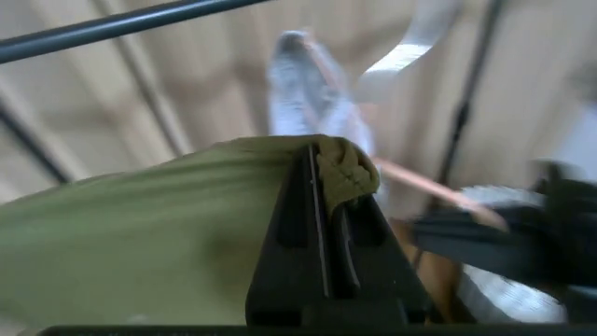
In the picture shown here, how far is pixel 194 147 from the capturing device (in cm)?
77.7

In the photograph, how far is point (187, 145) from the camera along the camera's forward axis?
76.5cm

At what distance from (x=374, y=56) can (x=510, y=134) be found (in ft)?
1.95

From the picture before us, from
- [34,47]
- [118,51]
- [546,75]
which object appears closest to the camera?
[34,47]

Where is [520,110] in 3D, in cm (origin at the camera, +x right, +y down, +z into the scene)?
(67.0, -16.6, 88.0)

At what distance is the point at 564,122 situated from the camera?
0.93m

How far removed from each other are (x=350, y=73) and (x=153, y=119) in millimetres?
463

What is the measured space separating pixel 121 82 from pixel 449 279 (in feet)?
4.01

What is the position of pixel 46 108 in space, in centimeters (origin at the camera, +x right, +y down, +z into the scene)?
(-51.0, -12.0, 62.6)

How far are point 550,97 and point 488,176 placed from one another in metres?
0.32

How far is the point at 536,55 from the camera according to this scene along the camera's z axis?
2.497ft

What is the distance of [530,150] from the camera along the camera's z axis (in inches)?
39.59

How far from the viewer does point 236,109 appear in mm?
749

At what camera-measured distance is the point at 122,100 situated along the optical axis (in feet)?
2.20

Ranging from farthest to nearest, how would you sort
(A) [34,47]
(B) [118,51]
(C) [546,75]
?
(C) [546,75]
(B) [118,51]
(A) [34,47]

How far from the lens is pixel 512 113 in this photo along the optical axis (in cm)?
88.1

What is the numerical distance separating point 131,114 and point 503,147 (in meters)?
1.10

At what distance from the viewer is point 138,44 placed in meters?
0.58

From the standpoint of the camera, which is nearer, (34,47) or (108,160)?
(34,47)

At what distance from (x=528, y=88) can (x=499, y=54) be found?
18.1cm

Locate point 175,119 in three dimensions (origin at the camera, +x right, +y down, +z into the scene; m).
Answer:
(-0.272, -0.112, 0.706)

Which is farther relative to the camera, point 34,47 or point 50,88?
point 50,88

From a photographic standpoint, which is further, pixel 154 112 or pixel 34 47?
pixel 154 112
